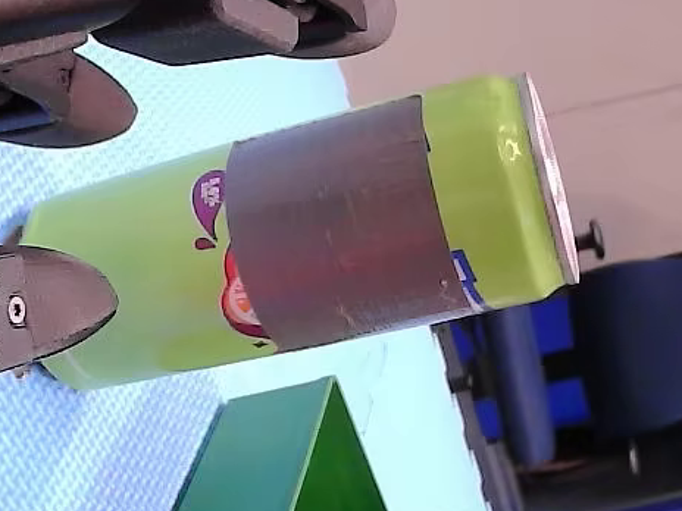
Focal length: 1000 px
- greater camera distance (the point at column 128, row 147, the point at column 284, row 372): the point at column 284, row 372
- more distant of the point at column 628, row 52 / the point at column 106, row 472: the point at column 628, row 52
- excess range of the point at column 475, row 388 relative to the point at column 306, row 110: 1.630 m
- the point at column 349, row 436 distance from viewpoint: 0.363 m
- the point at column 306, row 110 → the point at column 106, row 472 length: 0.334 m
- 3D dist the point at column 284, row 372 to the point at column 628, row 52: 2.051 m
